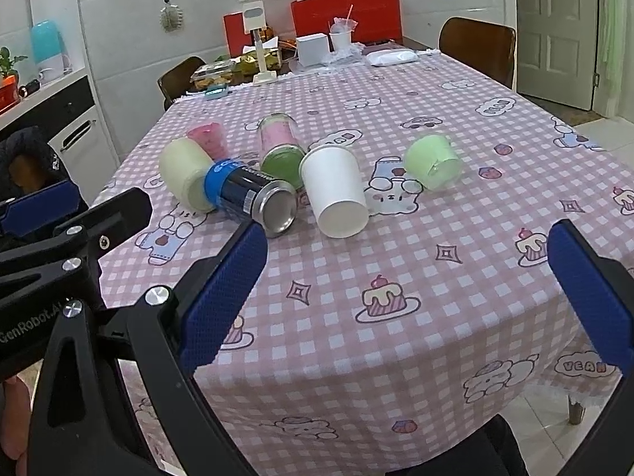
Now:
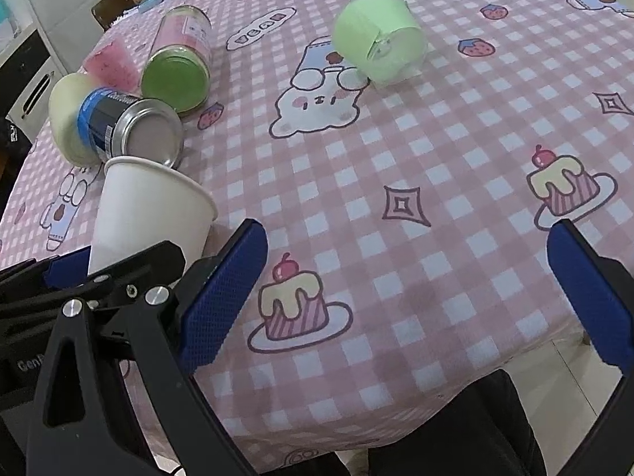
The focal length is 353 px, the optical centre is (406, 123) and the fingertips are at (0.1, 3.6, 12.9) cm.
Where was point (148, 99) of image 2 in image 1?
[281, 178]
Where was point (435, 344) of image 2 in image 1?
[465, 314]
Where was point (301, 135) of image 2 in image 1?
[382, 216]
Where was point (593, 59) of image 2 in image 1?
[563, 180]
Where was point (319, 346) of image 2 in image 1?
[401, 317]
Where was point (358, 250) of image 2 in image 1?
[422, 273]
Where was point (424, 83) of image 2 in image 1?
[457, 192]
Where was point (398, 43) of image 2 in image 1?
[444, 167]
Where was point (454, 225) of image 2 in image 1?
[475, 262]
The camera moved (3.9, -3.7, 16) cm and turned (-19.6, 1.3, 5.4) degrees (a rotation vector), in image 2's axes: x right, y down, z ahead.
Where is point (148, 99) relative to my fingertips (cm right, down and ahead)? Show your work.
Same point in image 1: (281, 178)
Lens distortion: too large to triangulate
Estimated depth ≈ 19.8 cm
Right of the camera ≈ -18.0 cm
Down from the camera ≈ -1.7 cm
Offset = (right, down, depth) - fingertips = (-18.0, -1.7, 19.8) - (0.1, 3.6, 12.9) = (-18.1, -5.3, 6.9) cm
Would the fingertips close on that exact spot? no
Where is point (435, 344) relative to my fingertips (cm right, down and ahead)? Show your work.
Same point in image 1: (465, 314)
Lens distortion: noticeable, but triangulation still works here
With the camera's turn undone = (465, 314) rotated by (19.6, -1.3, -5.4) degrees = (461, 172)
Parallax in y = 172 - 344 = -172 px
Pixels from centre = 172 - 123 = 49 px
Depth = (focal length * move down - pixels from centre * move ahead) / parallax = (353 * (-3.7) - 49 * 16) / (-172) = (-1306.1 - 784) / (-172) = -2090.1 / (-172) = 12.2 cm
Right of the camera ≈ 1.2 cm
Down from the camera ≈ 8.9 cm
Offset = (right, down, depth) - fingertips = (1.2, 8.9, 12.2) - (0.1, 3.6, 12.9) = (1.1, 5.3, -0.7) cm
Would the fingertips close on that exact spot? no
